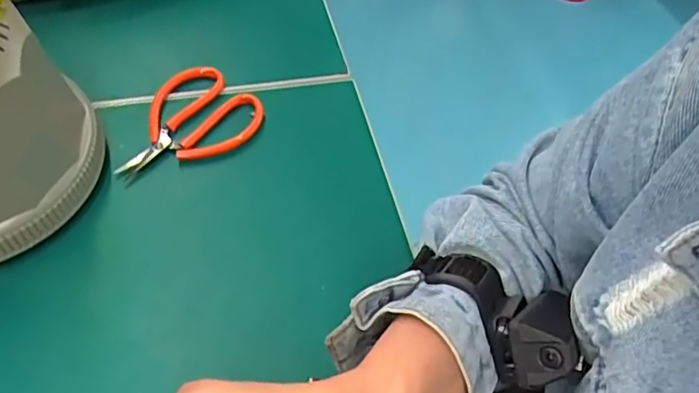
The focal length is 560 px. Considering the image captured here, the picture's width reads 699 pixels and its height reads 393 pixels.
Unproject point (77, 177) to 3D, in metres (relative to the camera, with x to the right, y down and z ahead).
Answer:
(-0.174, -0.012, 0.359)

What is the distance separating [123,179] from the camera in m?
0.391

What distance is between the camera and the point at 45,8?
0.490 meters

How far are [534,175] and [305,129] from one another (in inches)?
6.83

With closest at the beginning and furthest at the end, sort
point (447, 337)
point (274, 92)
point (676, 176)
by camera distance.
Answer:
point (676, 176) < point (447, 337) < point (274, 92)

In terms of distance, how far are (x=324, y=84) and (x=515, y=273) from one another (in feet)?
0.736

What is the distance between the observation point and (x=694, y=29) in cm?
22.0

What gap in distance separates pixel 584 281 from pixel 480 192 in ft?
0.387

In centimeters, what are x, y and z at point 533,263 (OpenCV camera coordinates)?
(10.7, 3.9, 32.5)

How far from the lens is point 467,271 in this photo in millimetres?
299

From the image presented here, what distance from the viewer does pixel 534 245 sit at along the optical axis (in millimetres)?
328

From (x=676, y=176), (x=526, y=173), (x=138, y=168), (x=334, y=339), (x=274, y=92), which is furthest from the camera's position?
(x=274, y=92)

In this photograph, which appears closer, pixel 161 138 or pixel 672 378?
pixel 672 378

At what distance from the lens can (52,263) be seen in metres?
0.351

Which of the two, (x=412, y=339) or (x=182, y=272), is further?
(x=182, y=272)

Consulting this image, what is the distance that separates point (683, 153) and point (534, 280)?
0.140m

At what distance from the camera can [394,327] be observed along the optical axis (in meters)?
0.277

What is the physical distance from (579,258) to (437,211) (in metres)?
0.095

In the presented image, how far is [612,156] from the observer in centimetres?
25.1

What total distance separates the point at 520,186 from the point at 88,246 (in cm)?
27.8

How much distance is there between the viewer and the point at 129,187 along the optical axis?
38.9 centimetres

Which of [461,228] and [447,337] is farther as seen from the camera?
[461,228]

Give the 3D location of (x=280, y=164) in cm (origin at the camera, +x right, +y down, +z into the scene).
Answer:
(-5.1, -2.4, 41.2)
